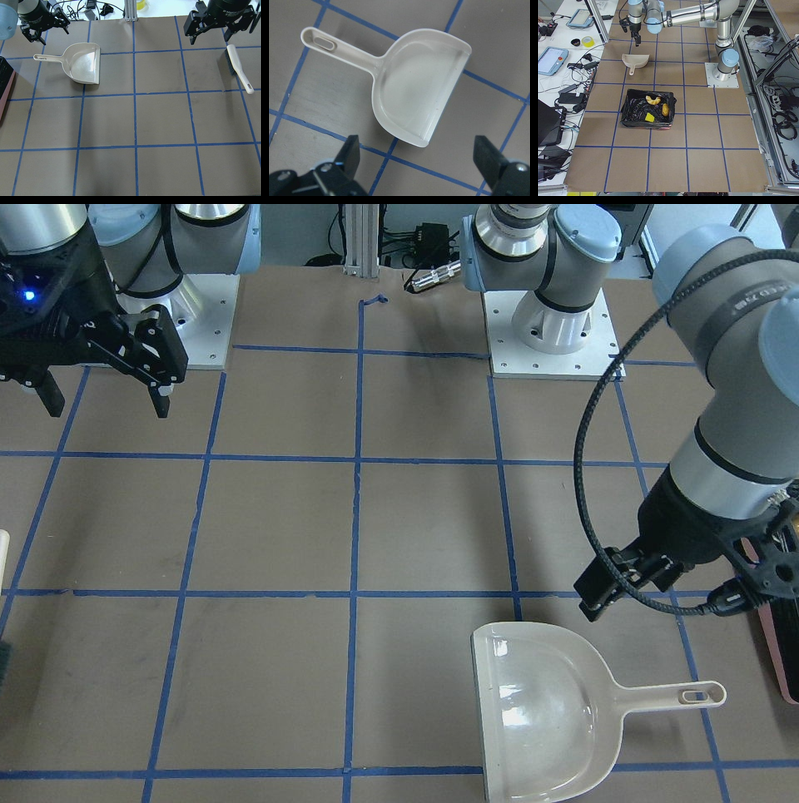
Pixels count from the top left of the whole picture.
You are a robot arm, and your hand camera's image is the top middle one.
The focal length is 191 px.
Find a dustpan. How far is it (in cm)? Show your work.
Location: (420, 98)
Opposite edges: (303, 29), (448, 98)
Size in the image = √((448 - 303)² + (98 - 29)²) = 161 px
Real size ≈ 31.0 cm
Depth = focal length × real size / size in the image = 191 × 31.0 / 161 = 36.8 cm
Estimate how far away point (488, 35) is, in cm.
38.8
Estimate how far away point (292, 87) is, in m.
0.373
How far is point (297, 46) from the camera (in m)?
0.368
